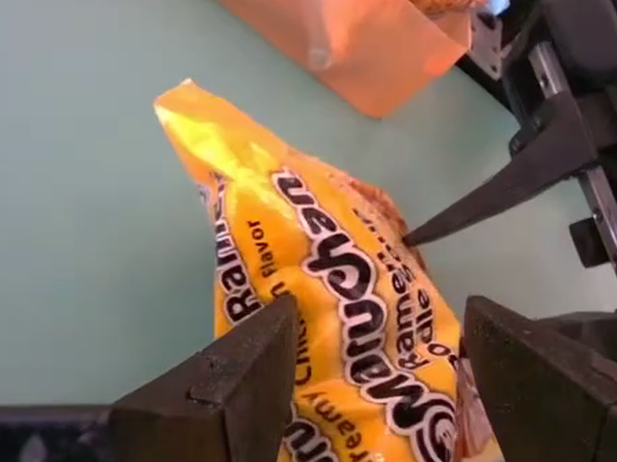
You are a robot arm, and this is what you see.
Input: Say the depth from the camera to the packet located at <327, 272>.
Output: 103 millimetres
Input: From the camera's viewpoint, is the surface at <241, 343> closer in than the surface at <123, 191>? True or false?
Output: true
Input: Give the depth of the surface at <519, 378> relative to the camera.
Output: 75 millimetres
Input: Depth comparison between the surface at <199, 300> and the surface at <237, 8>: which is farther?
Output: the surface at <237, 8>
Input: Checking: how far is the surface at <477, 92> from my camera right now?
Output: 368 millimetres
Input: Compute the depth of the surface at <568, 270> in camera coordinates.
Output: 297 millimetres
